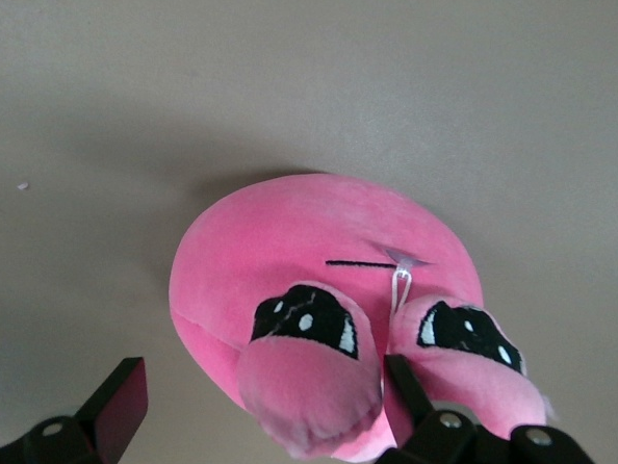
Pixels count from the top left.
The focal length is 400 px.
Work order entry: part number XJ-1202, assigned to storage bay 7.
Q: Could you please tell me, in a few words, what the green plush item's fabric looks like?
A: It's pink, not green, and looks soft.
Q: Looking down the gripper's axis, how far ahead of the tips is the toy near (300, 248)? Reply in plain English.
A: Along the gripper's pointing direction, the toy near (300, 248) lies ahead of the fingertips by 1.1 in.
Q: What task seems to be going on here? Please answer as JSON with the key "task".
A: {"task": "gripping or approaching a soft plush item with a gripper"}
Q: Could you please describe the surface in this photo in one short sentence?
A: It is a plain, smooth, greyish-beige surface.
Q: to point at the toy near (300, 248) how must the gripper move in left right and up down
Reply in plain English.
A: The horizontal and vertical correction to target the toy near (300, 248) is 0.6 in to the right and 1.7 in up.
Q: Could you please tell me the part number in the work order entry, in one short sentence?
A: The part number is XJ-1202.
